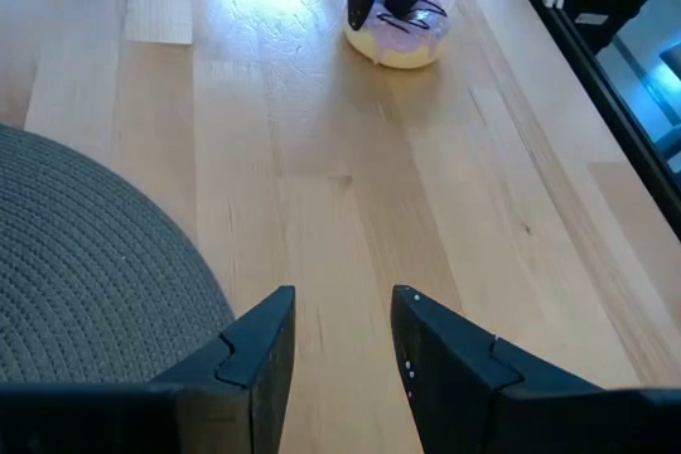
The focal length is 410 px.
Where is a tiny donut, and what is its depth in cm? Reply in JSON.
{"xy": [395, 39], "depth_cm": 29.5}
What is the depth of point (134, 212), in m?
0.216
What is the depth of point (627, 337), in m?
0.237
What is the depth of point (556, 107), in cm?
33.0
